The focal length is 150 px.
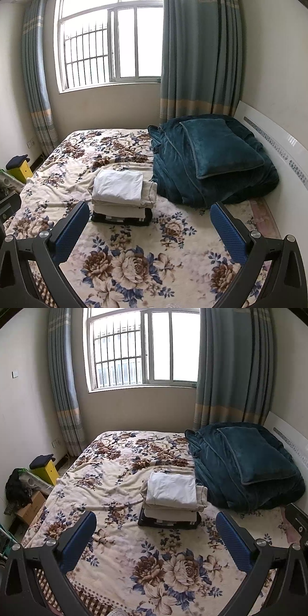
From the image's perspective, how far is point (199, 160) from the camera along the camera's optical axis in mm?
815

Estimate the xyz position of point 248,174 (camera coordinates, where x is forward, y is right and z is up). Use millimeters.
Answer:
(741, 570, -114)

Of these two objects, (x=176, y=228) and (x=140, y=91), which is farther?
(x=140, y=91)

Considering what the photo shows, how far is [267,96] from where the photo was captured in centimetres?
93.2

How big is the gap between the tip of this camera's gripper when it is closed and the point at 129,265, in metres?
0.628

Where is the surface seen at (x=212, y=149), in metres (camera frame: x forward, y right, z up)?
(0.805, 0.343, 0.028)

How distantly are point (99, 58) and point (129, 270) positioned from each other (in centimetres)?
224.3

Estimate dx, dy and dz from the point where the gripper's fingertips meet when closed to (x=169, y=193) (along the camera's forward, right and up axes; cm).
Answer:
(72.3, 9.8, -19.3)

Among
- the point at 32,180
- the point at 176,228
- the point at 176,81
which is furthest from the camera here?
the point at 176,81

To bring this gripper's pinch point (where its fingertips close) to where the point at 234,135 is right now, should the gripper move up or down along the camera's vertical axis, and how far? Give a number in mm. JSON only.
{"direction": "up", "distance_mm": 183}

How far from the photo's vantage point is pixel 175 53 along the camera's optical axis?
124.6cm

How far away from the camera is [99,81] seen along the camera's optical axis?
70.95 inches

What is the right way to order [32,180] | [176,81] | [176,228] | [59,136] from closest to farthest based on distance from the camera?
[176,228], [32,180], [176,81], [59,136]

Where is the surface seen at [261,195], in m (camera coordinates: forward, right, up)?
(0.807, 0.778, -0.286)

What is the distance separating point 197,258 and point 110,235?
0.456 m

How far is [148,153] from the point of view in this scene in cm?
124.9

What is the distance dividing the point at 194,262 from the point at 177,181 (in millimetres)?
468

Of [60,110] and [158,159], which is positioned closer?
[158,159]

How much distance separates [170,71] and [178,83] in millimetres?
153

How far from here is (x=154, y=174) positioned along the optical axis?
103.7 cm

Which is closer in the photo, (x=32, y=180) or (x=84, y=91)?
(x=32, y=180)

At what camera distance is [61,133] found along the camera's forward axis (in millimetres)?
2012

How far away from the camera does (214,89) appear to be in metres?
1.429

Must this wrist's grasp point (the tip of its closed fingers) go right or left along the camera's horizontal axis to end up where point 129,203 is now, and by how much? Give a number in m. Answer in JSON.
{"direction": "left", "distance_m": 0.108}

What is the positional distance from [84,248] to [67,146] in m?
1.156

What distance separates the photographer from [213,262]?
1.687ft

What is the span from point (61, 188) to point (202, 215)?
967mm
